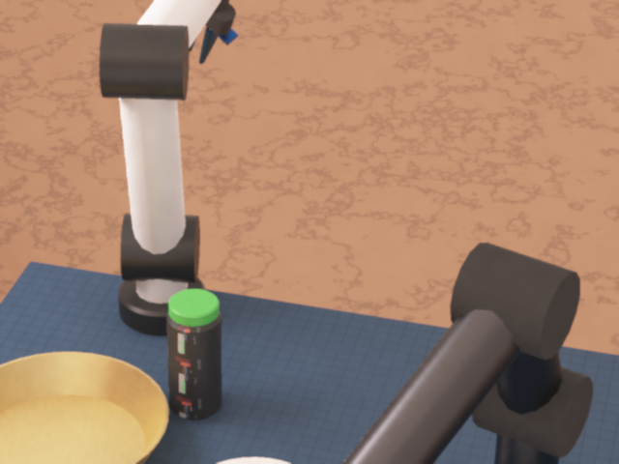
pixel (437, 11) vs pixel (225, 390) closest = pixel (225, 390)
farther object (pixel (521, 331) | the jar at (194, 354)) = jar at (194, 354)
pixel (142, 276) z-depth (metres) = 2.22
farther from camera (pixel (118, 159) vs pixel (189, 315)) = pixel (118, 159)
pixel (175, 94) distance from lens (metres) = 1.98
